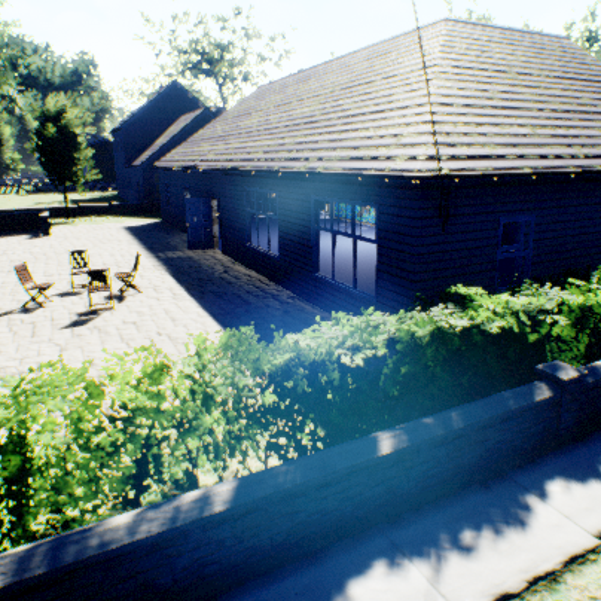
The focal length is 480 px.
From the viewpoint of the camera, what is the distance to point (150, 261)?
18.2 metres

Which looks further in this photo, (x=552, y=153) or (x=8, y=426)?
(x=552, y=153)

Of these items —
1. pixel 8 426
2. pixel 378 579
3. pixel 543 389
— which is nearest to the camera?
pixel 8 426

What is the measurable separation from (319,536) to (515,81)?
38.8ft

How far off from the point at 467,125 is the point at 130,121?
40.8 metres

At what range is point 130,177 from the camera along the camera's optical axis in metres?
43.0

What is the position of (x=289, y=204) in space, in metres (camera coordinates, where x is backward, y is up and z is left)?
(-13.05, 2.73, 0.30)

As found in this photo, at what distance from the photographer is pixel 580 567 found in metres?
4.51

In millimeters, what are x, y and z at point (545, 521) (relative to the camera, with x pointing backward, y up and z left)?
(-5063, -2224, -2508)

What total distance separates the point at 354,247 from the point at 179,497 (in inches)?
277

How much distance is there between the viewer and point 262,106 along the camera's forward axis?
21.3m

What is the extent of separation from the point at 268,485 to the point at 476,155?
23.4 feet

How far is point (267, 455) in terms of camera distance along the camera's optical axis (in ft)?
18.9

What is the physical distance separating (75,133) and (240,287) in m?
21.8

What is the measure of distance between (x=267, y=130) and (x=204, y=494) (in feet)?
49.5

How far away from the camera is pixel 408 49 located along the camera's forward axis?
43.8ft

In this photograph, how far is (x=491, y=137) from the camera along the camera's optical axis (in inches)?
370

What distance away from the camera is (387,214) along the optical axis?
9103mm

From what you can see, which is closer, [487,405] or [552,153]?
[487,405]

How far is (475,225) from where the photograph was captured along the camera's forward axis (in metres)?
9.02

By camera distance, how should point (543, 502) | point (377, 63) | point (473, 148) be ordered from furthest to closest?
point (377, 63)
point (473, 148)
point (543, 502)

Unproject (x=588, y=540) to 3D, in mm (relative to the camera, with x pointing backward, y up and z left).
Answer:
(-4809, -2295, -2796)

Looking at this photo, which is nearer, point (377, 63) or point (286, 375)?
point (286, 375)
